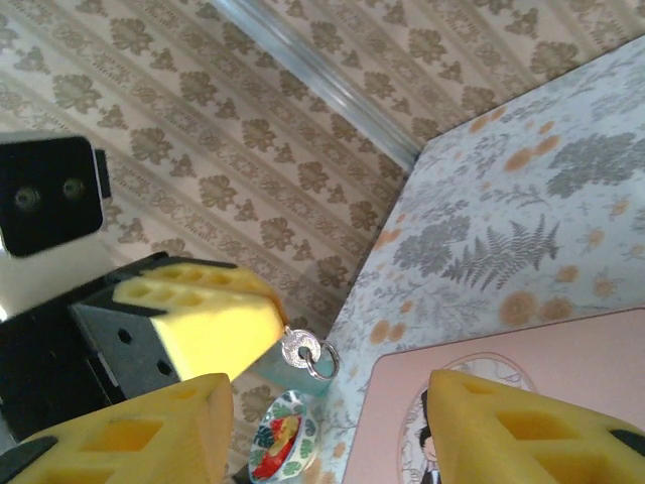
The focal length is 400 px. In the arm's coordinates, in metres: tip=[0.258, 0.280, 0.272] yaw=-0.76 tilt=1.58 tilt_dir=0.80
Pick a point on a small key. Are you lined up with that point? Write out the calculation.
Small key: at (296, 340)
Spot straight below the gripper: below the image
Offset right in the image ≈ -0.022 m
Offset up in the image ≈ 0.045 m
Image right, in the arm's axes = (cos(yaw), sin(yaw)) = (cos(-0.76), sin(-0.76)) = (0.725, -0.689)
Image up, in the arm's axes = (-sin(yaw), cos(yaw)) = (0.689, 0.725)
Move = offset right · image right + offset up · image up = -0.022 · (0.725, -0.689) + 0.045 · (0.689, 0.725) = (0.015, 0.048) m
Target = tip + move = (0.258, 0.280) + (0.015, 0.048) = (0.273, 0.328) m
Length of the move = √(0.015² + 0.048²) = 0.050 m
Lined up (within 0.02 m)? 0.050 ≥ 0.02, so no
